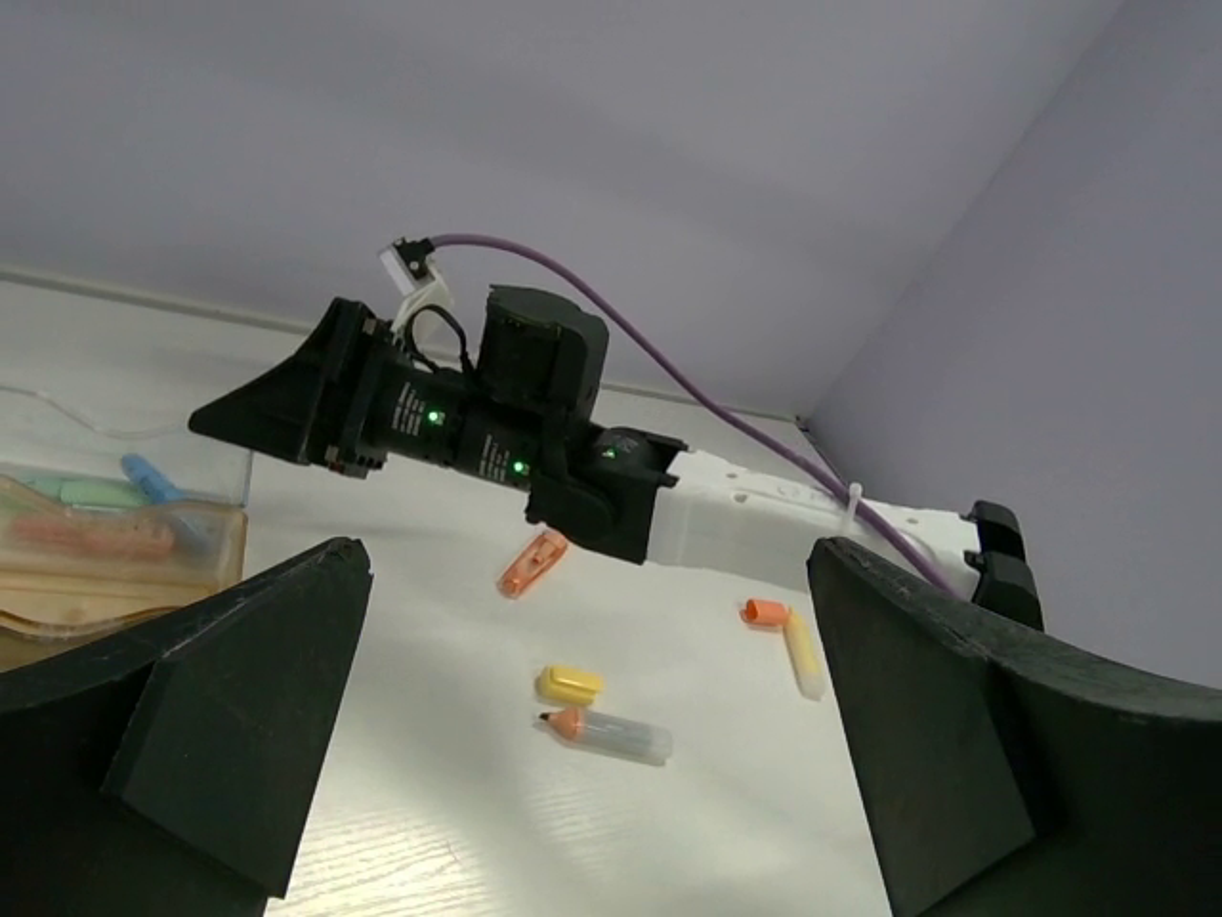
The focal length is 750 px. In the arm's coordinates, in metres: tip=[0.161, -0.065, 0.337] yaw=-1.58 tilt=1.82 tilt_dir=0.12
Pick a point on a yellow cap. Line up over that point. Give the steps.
Yellow cap: at (566, 686)
Spot straight below the gripper: below the image
Error right in the image ~ 0.120 m
Error up in the image ~ 0.237 m
Image right, in the arm's axes = (cos(yaw), sin(yaw)) = (cos(-1.58), sin(-1.58)) = (-0.009, -1.000)
Image up, in the arm's axes = (-sin(yaw), cos(yaw)) = (1.000, -0.009)
Move = error right * image right + error up * image up = 0.120 * (-0.009, -1.000) + 0.237 * (1.000, -0.009) = (0.236, -0.122) m
New position = tip + move = (0.161, -0.065) + (0.236, -0.122) = (0.397, -0.187) m
Length of the move = sqrt(0.236**2 + (-0.122)**2) = 0.266 m
Lined up before the move (within 0.02 m)? 0.266 >= 0.02, so no
